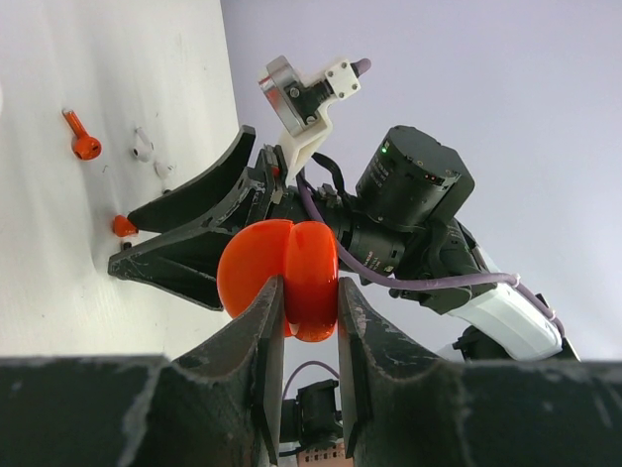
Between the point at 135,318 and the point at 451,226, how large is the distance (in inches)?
10.39

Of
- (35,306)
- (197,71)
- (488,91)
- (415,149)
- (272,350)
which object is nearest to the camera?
(272,350)

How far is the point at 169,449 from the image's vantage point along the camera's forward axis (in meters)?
0.031

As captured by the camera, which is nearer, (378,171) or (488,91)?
(378,171)

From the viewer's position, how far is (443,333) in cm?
83.4

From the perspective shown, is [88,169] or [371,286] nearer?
[88,169]

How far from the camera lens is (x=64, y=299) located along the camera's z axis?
229mm

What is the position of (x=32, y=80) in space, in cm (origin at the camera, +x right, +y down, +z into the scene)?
(-16.1, -8.8, 22.2)

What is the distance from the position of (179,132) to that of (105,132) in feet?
0.518

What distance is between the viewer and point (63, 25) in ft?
0.844

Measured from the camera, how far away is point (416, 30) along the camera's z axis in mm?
771

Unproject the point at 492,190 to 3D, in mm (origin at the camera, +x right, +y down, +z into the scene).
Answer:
(387, -91, 812)

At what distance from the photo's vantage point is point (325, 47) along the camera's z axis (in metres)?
0.790

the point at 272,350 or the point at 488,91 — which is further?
the point at 488,91

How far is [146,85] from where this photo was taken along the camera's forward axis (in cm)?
37.2

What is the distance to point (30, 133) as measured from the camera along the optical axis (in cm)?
21.6

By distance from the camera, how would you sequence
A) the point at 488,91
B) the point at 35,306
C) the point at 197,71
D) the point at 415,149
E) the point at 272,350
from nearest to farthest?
1. the point at 272,350
2. the point at 35,306
3. the point at 415,149
4. the point at 197,71
5. the point at 488,91

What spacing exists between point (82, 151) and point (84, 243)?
0.060m

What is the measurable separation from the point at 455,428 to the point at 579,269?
98.7 cm

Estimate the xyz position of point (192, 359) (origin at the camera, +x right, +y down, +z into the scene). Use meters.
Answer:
(-0.022, 0.024, 0.074)

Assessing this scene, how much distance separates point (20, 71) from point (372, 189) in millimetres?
221

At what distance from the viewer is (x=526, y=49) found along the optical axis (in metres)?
0.760

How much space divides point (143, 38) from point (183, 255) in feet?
0.824
